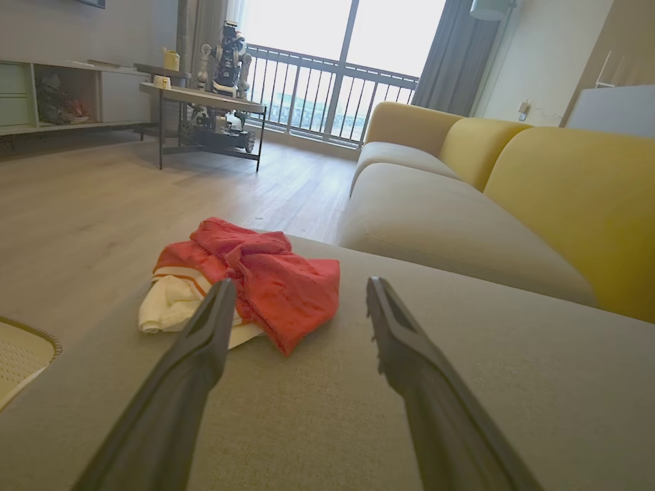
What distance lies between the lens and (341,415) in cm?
25.4

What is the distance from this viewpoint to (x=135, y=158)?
2.12 m

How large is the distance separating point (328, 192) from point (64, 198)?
1555 millimetres

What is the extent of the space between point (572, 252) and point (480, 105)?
2772 millimetres

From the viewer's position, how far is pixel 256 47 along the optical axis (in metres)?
3.86

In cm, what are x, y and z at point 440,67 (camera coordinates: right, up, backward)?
(112.7, 179.2, -349.4)

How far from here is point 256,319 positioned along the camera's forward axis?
29.0 cm

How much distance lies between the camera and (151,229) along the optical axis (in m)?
1.28

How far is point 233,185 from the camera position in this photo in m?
2.04

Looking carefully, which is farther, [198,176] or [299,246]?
[198,176]

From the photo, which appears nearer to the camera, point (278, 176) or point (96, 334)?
point (96, 334)

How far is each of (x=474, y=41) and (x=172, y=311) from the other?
4008 mm

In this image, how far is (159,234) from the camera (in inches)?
49.09

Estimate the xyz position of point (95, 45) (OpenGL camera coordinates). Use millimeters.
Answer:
(-1713, 1490, -2328)

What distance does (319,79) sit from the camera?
3.90 metres

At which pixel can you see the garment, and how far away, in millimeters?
(263, 272), 310 millimeters

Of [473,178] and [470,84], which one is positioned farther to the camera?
[470,84]

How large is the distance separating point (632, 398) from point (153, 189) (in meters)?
1.85
